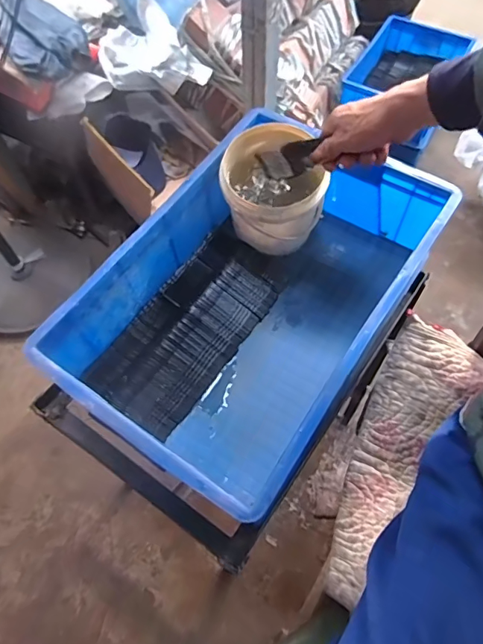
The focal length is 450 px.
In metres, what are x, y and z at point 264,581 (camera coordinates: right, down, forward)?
(0.059, 0.646, 1.113)

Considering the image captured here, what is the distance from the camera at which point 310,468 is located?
125.1cm

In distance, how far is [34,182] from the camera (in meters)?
1.793

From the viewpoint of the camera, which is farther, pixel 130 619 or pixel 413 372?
pixel 130 619

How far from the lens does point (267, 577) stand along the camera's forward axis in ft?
3.673

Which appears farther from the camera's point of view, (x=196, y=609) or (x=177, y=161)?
(x=177, y=161)

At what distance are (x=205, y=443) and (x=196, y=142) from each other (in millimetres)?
1217

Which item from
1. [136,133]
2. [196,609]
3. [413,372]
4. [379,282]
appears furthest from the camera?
[136,133]

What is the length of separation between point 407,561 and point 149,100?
1.562 metres

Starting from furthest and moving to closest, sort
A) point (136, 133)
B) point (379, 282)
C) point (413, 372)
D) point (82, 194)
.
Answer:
point (82, 194)
point (136, 133)
point (379, 282)
point (413, 372)

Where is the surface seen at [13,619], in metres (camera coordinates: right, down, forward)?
(-0.564, 0.736, 1.107)

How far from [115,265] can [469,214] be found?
157.5cm

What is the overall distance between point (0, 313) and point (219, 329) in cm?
109.1

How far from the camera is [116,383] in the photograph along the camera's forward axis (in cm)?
64.8

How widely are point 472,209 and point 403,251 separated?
1181mm

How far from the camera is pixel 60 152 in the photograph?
1.709 m

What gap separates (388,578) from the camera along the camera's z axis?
0.999 ft

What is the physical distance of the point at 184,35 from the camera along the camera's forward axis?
1.448m

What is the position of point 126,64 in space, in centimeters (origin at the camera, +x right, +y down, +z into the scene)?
(-36.2, -81.0, 140.5)

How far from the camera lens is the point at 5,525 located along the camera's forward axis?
118.1cm

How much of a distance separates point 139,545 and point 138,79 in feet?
4.468

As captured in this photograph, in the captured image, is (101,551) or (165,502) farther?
(101,551)

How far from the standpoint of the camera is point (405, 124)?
47.2cm
